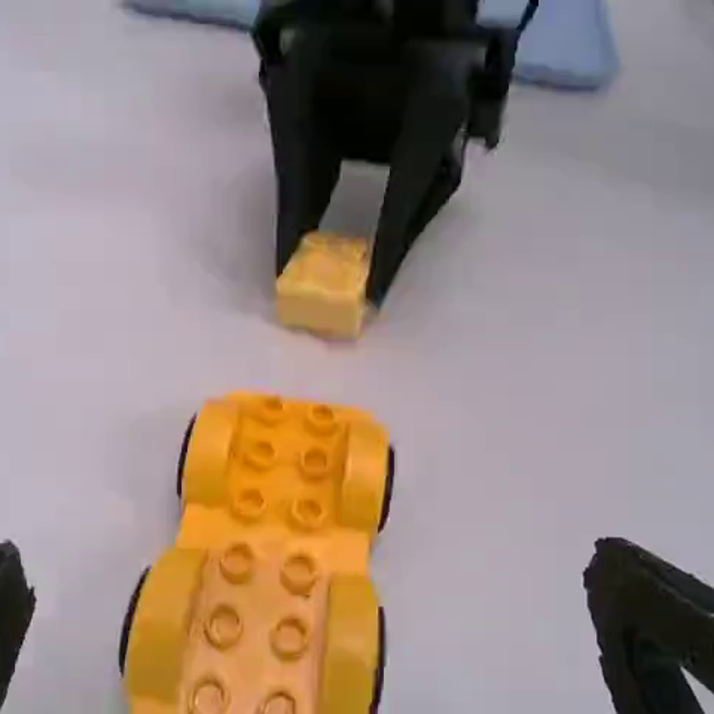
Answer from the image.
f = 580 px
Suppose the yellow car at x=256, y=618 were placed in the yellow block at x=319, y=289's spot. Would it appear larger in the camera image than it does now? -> No
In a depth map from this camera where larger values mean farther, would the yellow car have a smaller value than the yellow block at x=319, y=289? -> Yes
